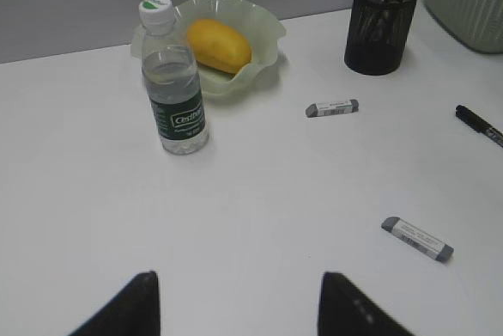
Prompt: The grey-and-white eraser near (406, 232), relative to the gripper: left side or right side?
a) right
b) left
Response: a

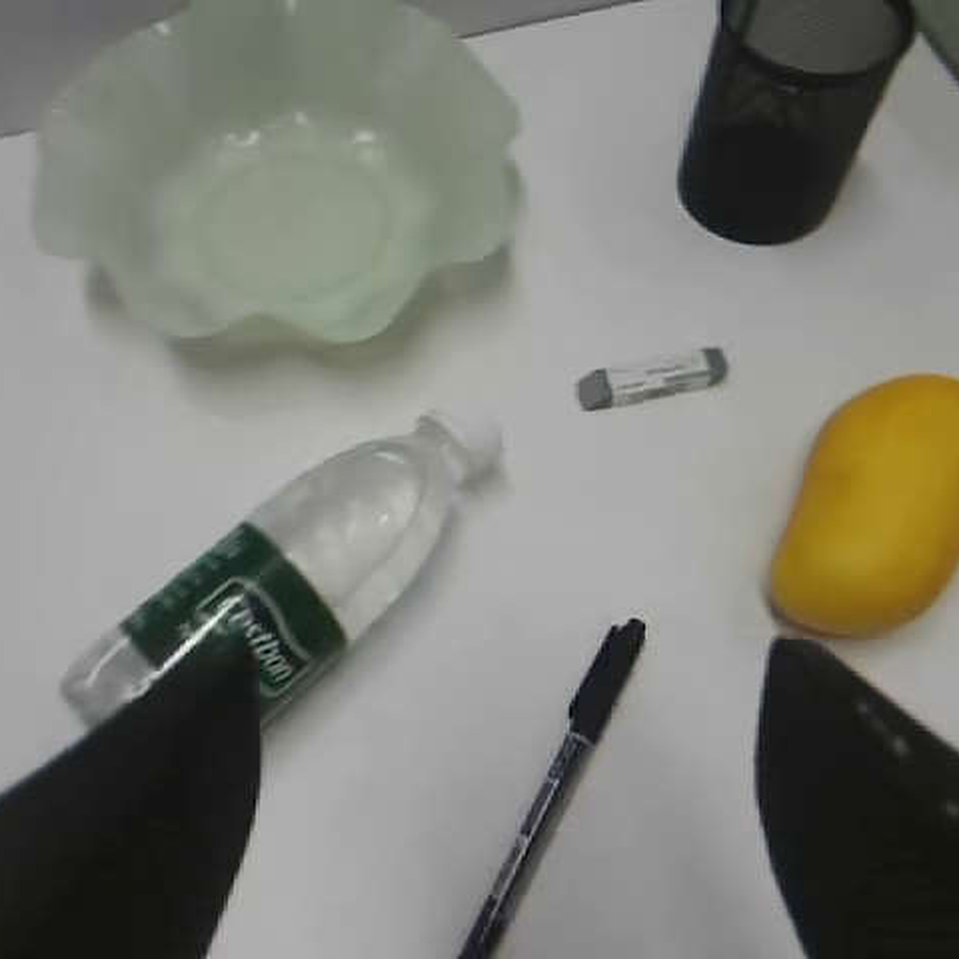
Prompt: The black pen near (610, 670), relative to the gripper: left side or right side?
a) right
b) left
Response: a

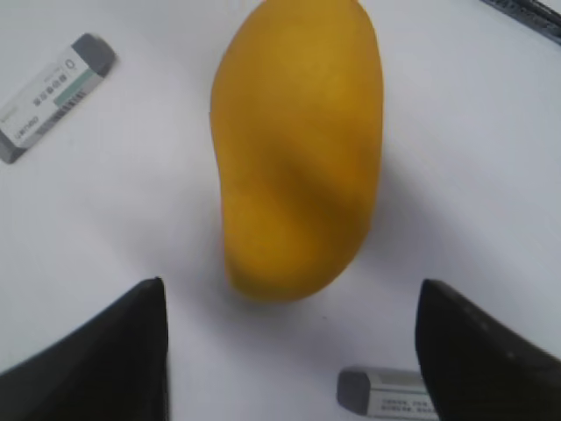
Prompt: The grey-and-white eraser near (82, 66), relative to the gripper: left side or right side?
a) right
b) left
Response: b

